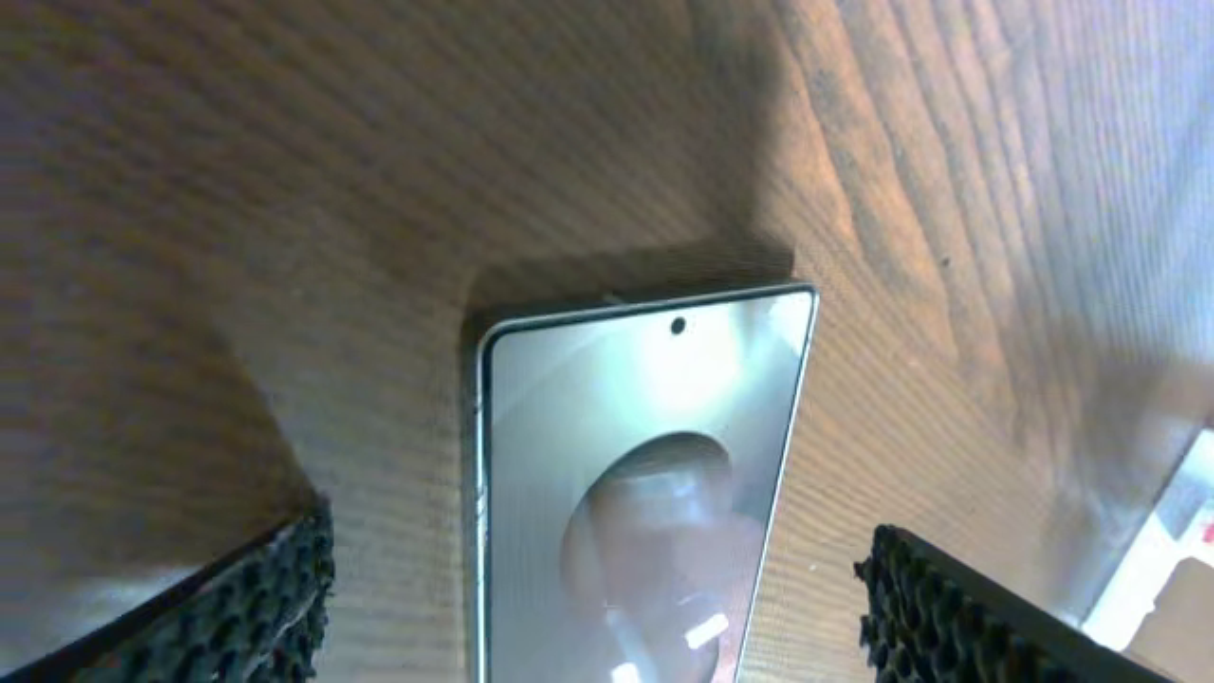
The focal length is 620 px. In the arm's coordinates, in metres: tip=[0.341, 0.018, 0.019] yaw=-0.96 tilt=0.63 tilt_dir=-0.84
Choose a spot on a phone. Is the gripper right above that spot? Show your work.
Phone: at (636, 496)
Going straight down, the gripper lands at: (536, 490)
Error right in the picture ≈ 0.022 m
Error up in the picture ≈ -0.009 m
Picture right, in the arm's axes = (cos(yaw), sin(yaw)) = (cos(-0.96), sin(-0.96)) = (0.574, -0.819)
Picture up, in the arm's axes = (-sin(yaw), cos(yaw)) = (0.819, 0.574)
Move = error right × picture right + error up × picture up = 0.022 × (0.574, -0.819) + (-0.009) × (0.819, 0.574) = (0.005, -0.023) m
Goal = tip + move = (0.341, 0.018) + (0.005, -0.023) = (0.346, -0.005) m
Distance to move = √(0.005² + (-0.023)²) = 0.024 m
Lined up (within 0.02 m)? 0.024 ≥ 0.02, so no
